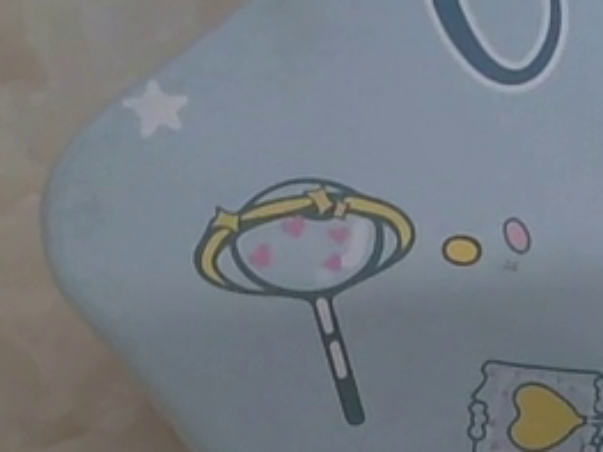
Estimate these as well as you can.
Query: Tell me the distance from the viewpoint to the tin near (565, 223).
Result: 97 mm
Query: Give me the range from the camera to pixel (290, 196).
Result: 95 mm
Query: What's the distance from my viewpoint to pixel (329, 184)?
Result: 95 mm
Query: Quick check: how far is pixel (290, 196) from the tin near (565, 223)?
Result: 29 mm
